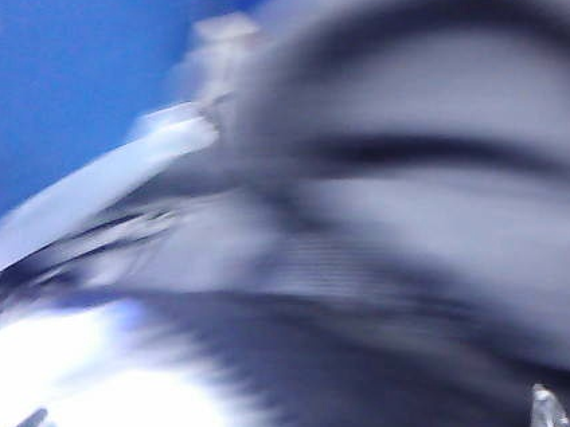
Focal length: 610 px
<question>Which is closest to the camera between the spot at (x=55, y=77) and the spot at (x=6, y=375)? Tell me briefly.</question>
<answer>It's the spot at (x=6, y=375).</answer>
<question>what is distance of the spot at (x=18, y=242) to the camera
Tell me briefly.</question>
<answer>That's 0.58 meters.</answer>
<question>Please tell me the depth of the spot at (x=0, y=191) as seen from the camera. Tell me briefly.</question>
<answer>Roughly 0.61 meters from the viewpoint.</answer>
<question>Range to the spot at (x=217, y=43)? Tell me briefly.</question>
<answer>Maybe 0.66 meters.</answer>
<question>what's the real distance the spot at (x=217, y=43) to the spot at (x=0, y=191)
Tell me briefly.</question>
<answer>0.26 meters or so.</answer>
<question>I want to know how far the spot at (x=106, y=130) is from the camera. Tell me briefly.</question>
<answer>It's 0.65 meters away.</answer>
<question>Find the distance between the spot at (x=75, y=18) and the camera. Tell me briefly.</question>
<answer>It's roughly 0.58 meters from the lens.</answer>
